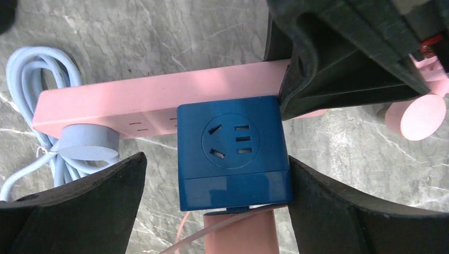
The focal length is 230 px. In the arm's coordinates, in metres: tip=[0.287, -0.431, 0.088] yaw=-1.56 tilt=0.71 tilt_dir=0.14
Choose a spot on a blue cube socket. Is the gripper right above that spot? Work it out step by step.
Blue cube socket: pixel (234, 166)
Spot straight below the gripper: (214, 155)
Offset right in the picture ~ 0.015 m
Offset up in the picture ~ 0.004 m
Picture right, in the arm's axes = (cos(yaw), sin(yaw)) = (cos(-1.56), sin(-1.56)) = (0.011, -1.000)
Picture up, in the arm's axes = (-sin(yaw), cos(yaw)) = (1.000, 0.011)
Move = offset right * picture right + offset up * picture up = 0.015 * (0.011, -1.000) + 0.004 * (1.000, 0.011) = (0.004, -0.015) m
Goal = tip + move = (0.287, -0.431) + (0.004, -0.015) = (0.291, -0.446) m
Distance to move = sqrt(0.004**2 + (-0.015)**2) = 0.016 m
Lined up (within 0.02 m)? 0.016 < 0.02, so yes
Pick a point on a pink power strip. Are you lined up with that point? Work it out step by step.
Pink power strip: pixel (131, 105)
Spot straight below the gripper: (214, 155)
Offset right in the picture ~ -0.049 m
Offset up in the picture ~ 0.033 m
Picture right, in the arm's axes = (cos(yaw), sin(yaw)) = (cos(-1.56), sin(-1.56)) = (0.011, -1.000)
Picture up, in the arm's axes = (-sin(yaw), cos(yaw)) = (1.000, 0.011)
Move = offset right * picture right + offset up * picture up = -0.049 * (0.011, -1.000) + 0.033 * (1.000, 0.011) = (0.032, 0.049) m
Goal = tip + move = (0.287, -0.431) + (0.032, 0.049) = (0.319, -0.382) m
Distance to move = sqrt(0.032**2 + 0.049**2) = 0.059 m
Lined up (within 0.02 m)? 0.059 >= 0.02, so no
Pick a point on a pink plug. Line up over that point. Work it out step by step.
Pink plug: pixel (413, 116)
Spot straight below the gripper: (214, 155)
Offset right in the picture ~ 0.149 m
Offset up in the picture ~ 0.023 m
Picture right, in the arm's axes = (cos(yaw), sin(yaw)) = (cos(-1.56), sin(-1.56)) = (0.011, -1.000)
Picture up, in the arm's axes = (-sin(yaw), cos(yaw)) = (1.000, 0.011)
Move = offset right * picture right + offset up * picture up = 0.149 * (0.011, -1.000) + 0.023 * (1.000, 0.011) = (0.025, -0.149) m
Goal = tip + move = (0.287, -0.431) + (0.025, -0.149) = (0.312, -0.580) m
Distance to move = sqrt(0.025**2 + (-0.149)**2) = 0.151 m
Lined up before the move (within 0.02 m)? 0.151 >= 0.02, so no
